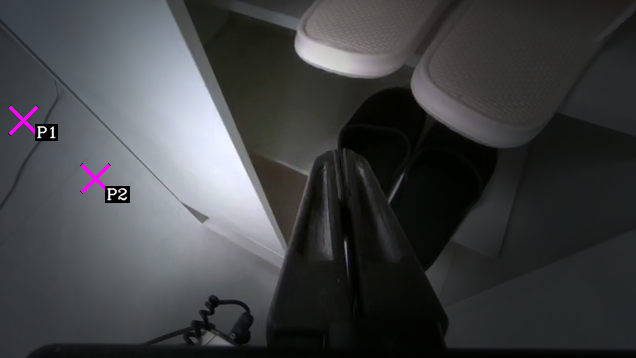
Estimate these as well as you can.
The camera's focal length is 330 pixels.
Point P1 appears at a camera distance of 102.4 cm.
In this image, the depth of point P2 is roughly 86.5 cm.
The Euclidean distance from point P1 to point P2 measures 41.8 cm.
